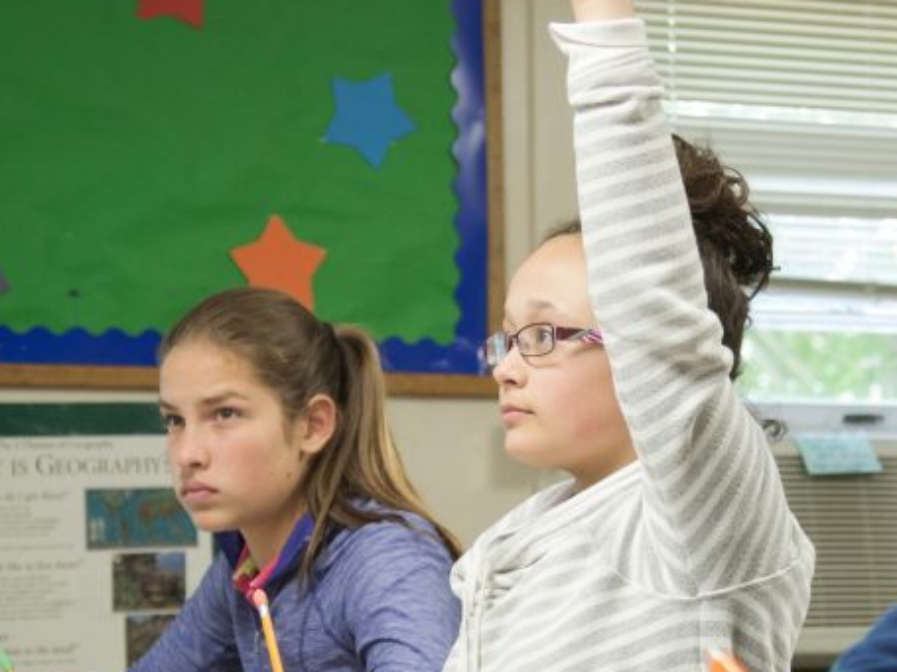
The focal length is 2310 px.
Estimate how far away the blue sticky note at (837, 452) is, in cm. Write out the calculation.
Edges: (797, 455), (878, 454)
Real span ~ 14.9 cm
Span in pixels = sqrt((878 - 797)**2 + (455 - 454)**2) = 81 px
Depth = focal length * real span / span in pixels = 2310 * 14.9 / 81 = 424.9 cm
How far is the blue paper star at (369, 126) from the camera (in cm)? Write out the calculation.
Edges: (376, 75), (376, 168)
Real span ~ 16.1 cm
Span in pixels = 168 - 75 = 93 px
Depth = focal length * real span / span in pixels = 2310 * 16.1 / 93 = 399.9 cm
